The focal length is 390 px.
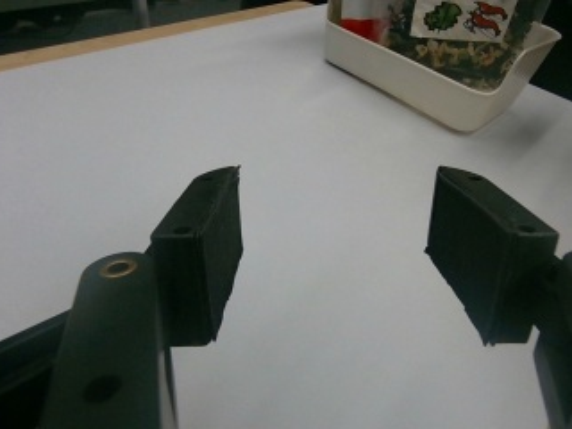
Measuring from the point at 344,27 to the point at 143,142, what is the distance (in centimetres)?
26.5

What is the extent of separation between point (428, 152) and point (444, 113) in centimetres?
6.0

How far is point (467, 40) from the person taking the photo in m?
0.386

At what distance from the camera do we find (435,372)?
0.696ft

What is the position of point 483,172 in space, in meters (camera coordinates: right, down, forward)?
(0.189, -0.040, 0.358)

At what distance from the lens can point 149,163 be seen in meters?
0.309

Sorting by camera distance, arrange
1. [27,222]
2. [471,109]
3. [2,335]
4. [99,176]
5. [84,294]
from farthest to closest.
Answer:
[471,109] > [99,176] > [27,222] > [2,335] > [84,294]

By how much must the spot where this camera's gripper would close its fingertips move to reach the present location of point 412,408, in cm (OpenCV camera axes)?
(5.3, 10.6, 9.0)

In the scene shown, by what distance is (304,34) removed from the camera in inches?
21.73

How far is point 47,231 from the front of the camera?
9.84 inches

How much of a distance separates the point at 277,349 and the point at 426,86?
313 millimetres

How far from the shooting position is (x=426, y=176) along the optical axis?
0.342 meters

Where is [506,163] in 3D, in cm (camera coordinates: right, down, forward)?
(22.2, -5.1, 37.4)

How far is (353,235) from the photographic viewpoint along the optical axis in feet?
0.918

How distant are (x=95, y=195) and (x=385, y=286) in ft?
0.681

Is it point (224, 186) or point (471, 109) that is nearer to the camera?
point (224, 186)

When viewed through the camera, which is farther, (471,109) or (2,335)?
(471,109)

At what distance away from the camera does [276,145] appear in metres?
0.346

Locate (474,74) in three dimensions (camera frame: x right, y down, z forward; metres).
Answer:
(0.200, -0.149, 0.397)

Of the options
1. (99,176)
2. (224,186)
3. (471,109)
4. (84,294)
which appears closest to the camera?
(84,294)

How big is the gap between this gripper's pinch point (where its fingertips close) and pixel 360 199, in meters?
0.207

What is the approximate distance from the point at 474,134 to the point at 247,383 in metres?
0.351

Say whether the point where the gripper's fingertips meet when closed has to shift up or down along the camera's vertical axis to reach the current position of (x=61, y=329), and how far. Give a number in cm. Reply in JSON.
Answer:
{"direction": "down", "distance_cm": 2.6}

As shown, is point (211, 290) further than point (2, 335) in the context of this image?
No

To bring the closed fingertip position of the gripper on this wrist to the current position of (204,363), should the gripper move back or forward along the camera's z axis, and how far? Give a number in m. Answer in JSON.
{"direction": "forward", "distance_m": 0.095}

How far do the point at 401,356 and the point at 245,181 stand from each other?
0.559ft

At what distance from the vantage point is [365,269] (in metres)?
0.259
